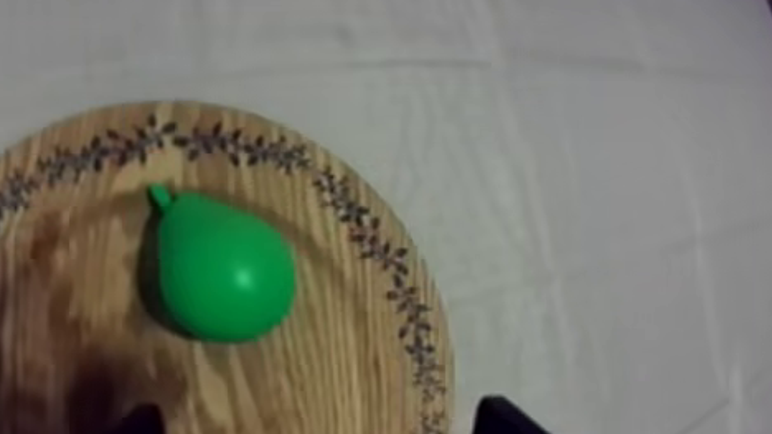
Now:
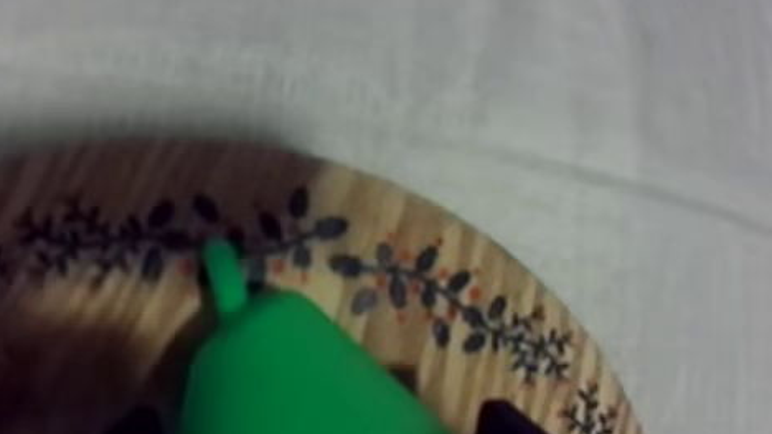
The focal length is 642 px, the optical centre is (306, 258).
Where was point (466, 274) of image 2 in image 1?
[238, 130]
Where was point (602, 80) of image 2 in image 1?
[305, 14]
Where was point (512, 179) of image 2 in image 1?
[258, 82]
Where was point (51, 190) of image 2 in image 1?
[46, 146]
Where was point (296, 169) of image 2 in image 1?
[146, 107]
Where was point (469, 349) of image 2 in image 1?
[250, 164]
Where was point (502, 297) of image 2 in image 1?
[261, 137]
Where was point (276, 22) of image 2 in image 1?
[120, 45]
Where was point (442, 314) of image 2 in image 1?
[232, 151]
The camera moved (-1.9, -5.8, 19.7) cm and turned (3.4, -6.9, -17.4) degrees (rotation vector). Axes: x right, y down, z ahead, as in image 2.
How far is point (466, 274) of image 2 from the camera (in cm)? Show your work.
Match in image 1: (238, 130)
Lens distortion: small
Without the rotation = (238, 130) rotated by (-3.4, 6.9, 17.4) degrees = (350, 166)
Parallax in x = 350 − 466 = -116 px
Pixels from centre = 350 − 306 = 44 px
Depth = (focal length × move right − pixels from centre × move ahead) / parallax = (642 × (-1.9) − 44 × 19.7) / (-116) = (-1219.8 − 866.8) / (-116) = -2086.6 / (-116) = 18.0 cm
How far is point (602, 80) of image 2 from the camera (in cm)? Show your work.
Match in image 1: (305, 14)
Lens distortion: too large to triangulate
Depth ≈ 22.1 cm
